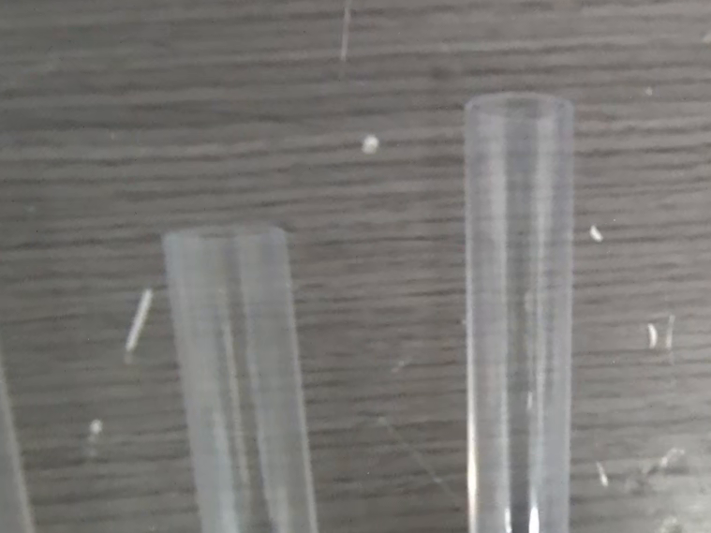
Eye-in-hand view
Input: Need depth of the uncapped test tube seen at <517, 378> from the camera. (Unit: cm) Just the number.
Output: 9.3
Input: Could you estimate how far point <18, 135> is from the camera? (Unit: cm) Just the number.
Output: 10.8
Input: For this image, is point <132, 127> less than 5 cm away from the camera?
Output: no
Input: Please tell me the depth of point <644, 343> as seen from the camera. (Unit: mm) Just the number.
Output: 90
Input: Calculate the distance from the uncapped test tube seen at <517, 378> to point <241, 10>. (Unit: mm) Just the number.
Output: 65
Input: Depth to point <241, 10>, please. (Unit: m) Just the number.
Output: 0.102
